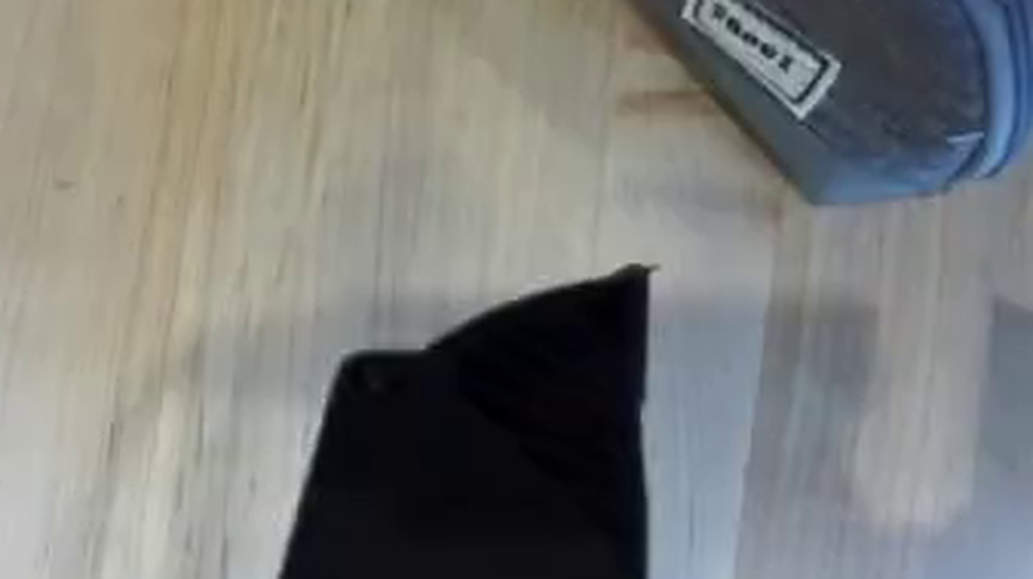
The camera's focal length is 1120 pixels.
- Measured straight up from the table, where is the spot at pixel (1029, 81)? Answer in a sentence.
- Measured up from the table, the spot at pixel (1029, 81) is at 58 millimetres.
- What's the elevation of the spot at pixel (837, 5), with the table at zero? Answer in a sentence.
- The spot at pixel (837, 5) is 57 millimetres above the table.
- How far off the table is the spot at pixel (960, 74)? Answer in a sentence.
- Measured up from the table, the spot at pixel (960, 74) is at 58 millimetres.
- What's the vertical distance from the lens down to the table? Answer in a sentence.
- The lens's height over the table is 280 millimetres.
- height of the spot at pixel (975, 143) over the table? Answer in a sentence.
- The spot at pixel (975, 143) is 44 millimetres above the table.
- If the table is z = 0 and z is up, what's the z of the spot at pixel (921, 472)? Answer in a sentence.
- Relative to the table, the height of the spot at pixel (921, 472) is 0 millimetres.
